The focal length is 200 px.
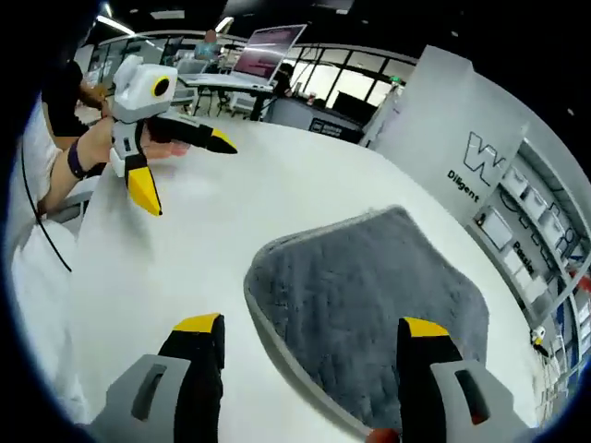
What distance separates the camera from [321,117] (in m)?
1.967

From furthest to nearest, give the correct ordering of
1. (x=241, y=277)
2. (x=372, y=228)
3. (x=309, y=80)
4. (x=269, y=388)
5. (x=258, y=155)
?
(x=309, y=80), (x=258, y=155), (x=372, y=228), (x=241, y=277), (x=269, y=388)

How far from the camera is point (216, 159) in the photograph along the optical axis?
0.305 m

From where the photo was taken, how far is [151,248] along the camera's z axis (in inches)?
5.66

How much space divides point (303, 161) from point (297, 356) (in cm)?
40.4

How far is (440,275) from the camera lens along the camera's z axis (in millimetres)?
288

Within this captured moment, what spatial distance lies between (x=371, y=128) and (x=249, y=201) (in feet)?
8.103

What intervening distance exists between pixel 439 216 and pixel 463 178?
1948 mm

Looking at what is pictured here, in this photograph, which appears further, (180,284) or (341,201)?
(341,201)

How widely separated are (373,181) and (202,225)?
494 millimetres

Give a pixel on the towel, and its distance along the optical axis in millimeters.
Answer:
(379, 294), 207 millimeters

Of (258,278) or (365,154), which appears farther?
(365,154)

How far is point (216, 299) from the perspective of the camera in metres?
0.142

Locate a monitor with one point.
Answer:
[267,51]

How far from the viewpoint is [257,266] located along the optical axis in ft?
0.588

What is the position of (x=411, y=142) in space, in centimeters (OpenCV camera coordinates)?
(141.3, -116.4, 214.4)

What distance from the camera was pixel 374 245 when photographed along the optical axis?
10.85 inches

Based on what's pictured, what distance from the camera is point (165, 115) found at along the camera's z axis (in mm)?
163

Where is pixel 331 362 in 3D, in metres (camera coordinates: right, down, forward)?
(0.021, 0.108, 0.132)
